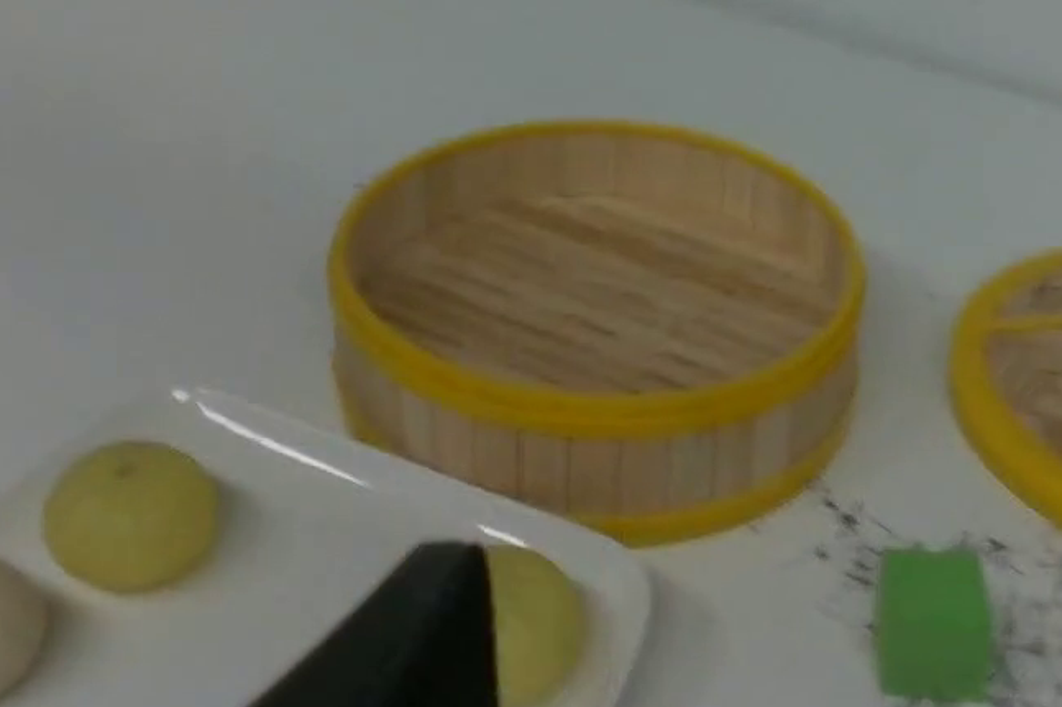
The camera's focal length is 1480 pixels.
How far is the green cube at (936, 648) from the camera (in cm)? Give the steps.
Actual size ≈ 4.9 cm
Opposite edges: (936, 551), (936, 701)
Size in pixels = 701 − 551 = 150 px
Distance = focal length × actual size ÷ size in pixels = 1480 × 4.9 ÷ 150 = 48.3 cm
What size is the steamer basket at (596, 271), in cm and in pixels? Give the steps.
Actual size ≈ 20.2 cm
Opposite edges: (334, 304), (854, 355)
Size in pixels = √((854 − 334)² + (355 − 304)²) = 522 px
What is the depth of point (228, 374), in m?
0.63
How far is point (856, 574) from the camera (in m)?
0.55
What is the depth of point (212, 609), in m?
0.52
